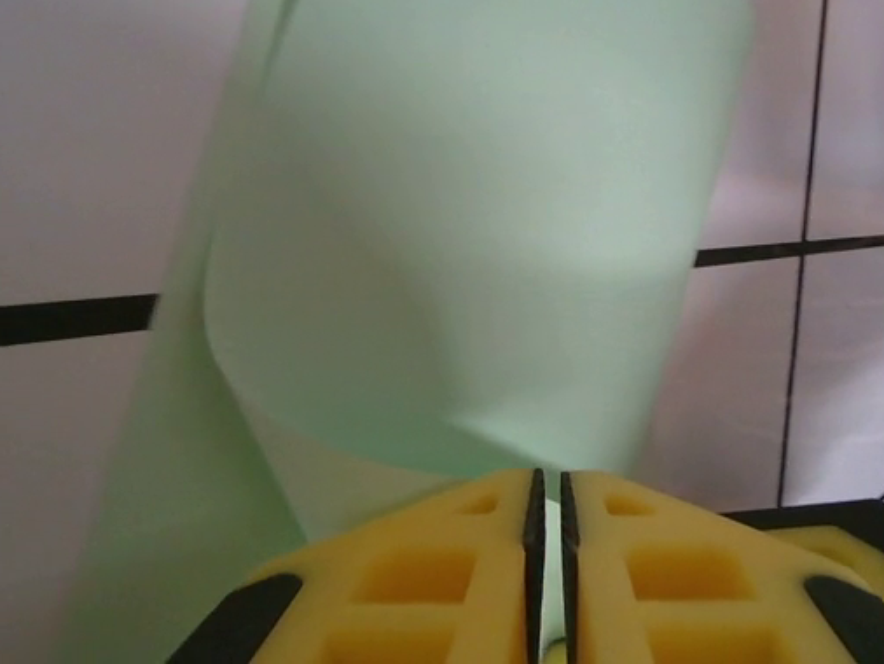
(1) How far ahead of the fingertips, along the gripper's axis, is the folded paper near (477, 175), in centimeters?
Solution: About 3.1 cm, forward only.
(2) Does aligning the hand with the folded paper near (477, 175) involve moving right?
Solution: no
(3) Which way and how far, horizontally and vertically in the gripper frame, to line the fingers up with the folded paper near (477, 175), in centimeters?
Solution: Go 1.2 cm to the left and 3.5 cm up.
